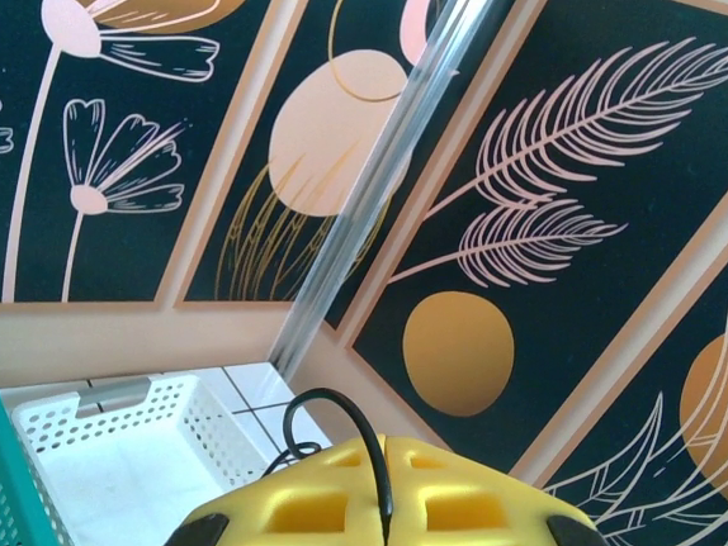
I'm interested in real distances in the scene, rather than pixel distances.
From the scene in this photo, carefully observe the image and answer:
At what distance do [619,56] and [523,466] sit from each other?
516 millimetres

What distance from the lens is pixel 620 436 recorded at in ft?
1.855

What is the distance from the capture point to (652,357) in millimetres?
547

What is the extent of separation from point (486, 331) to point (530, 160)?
23.3 cm

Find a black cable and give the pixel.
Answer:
(354, 412)

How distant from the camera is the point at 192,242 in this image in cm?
65.3

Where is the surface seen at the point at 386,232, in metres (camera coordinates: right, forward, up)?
(0.035, 0.793, 0.064)

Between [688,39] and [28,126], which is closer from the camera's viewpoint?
[28,126]

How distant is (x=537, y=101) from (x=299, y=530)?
0.666 m

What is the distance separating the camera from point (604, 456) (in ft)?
1.889

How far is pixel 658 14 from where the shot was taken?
0.554m

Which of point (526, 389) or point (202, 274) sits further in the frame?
point (202, 274)

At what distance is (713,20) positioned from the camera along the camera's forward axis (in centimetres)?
52.1

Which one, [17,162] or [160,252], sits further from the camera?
[160,252]

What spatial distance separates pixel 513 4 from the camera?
26.16 inches

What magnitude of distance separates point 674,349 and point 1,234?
0.708 metres

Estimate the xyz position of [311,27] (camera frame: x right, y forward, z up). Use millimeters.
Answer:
(-61, 583, 285)

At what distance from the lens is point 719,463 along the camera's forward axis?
0.503m
